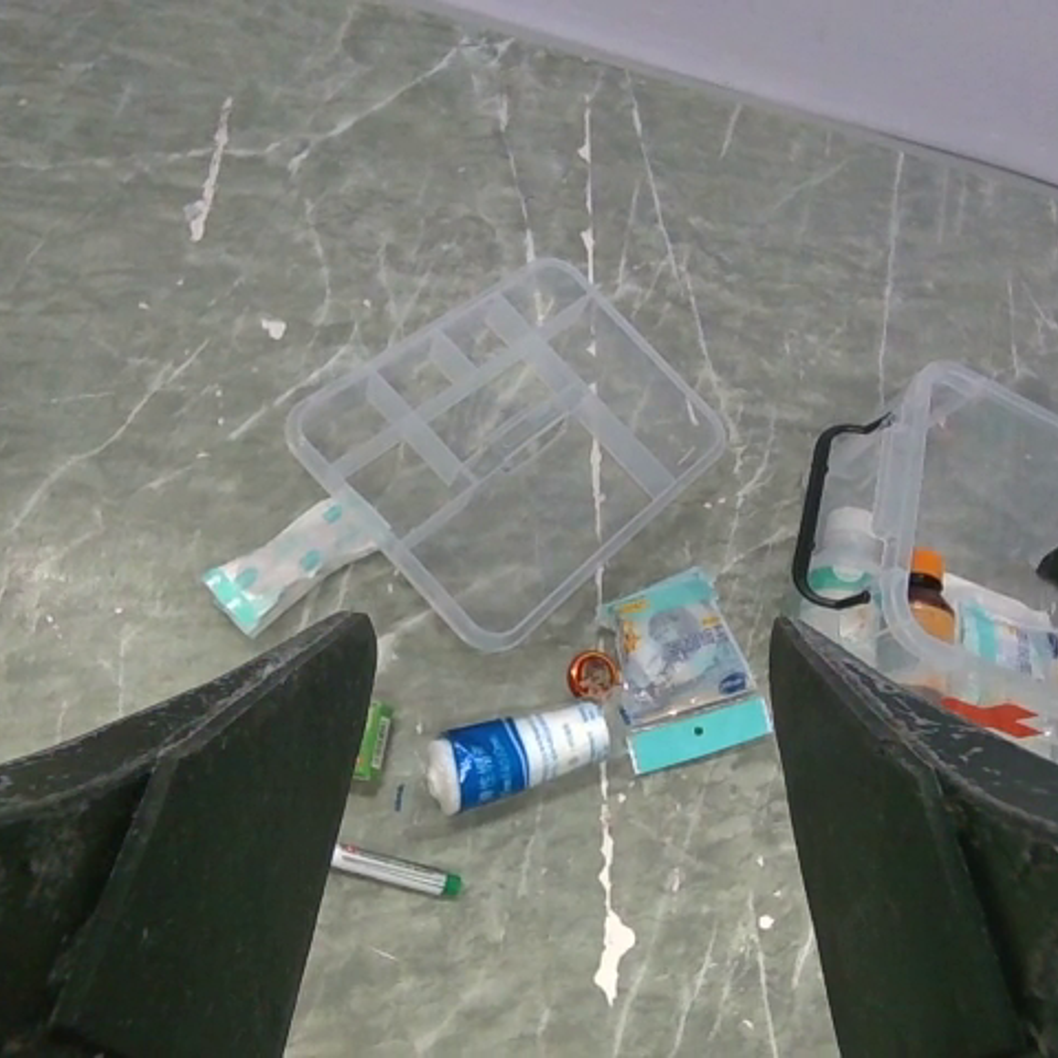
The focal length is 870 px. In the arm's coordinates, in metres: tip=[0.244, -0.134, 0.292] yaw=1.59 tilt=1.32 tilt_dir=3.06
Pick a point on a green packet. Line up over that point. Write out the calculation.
Green packet: at (373, 772)
Going straight down, the gripper lands at: (385, 815)
Offset right in the picture ≈ -0.009 m
Offset up in the picture ≈ 0.017 m
Picture right, in the arm's axes = (cos(yaw), sin(yaw)) = (cos(1.59), sin(1.59)) = (-0.019, 1.000)
Picture up, in the arm's axes = (-sin(yaw), cos(yaw)) = (-1.000, -0.019)
Move = offset right * picture right + offset up * picture up = -0.009 * (-0.019, 1.000) + 0.017 * (-1.000, -0.019) = (-0.017, -0.009) m
Target = tip + move = (0.244, -0.134) + (-0.017, -0.009) = (0.227, -0.143) m
Length of the move = sqrt((-0.017)^2 + (-0.009)^2) = 0.019 m
Lined up to begin with (within 0.02 m)? 0.019 < 0.02, so yes
